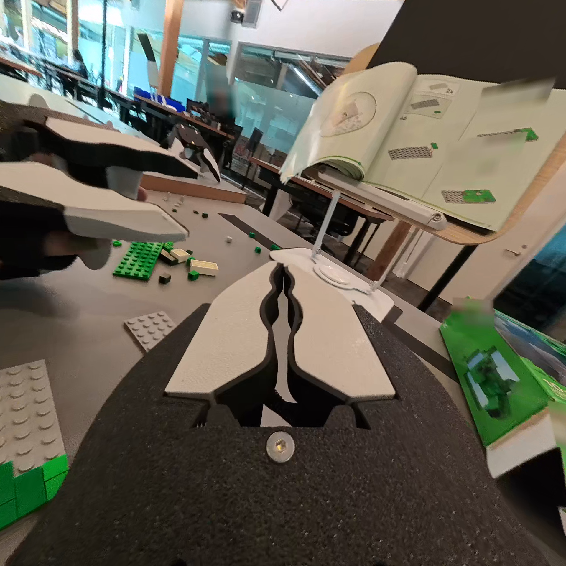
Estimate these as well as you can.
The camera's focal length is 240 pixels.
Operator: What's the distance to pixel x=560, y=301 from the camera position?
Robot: 2648 millimeters
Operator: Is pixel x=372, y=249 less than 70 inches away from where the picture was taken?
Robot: no
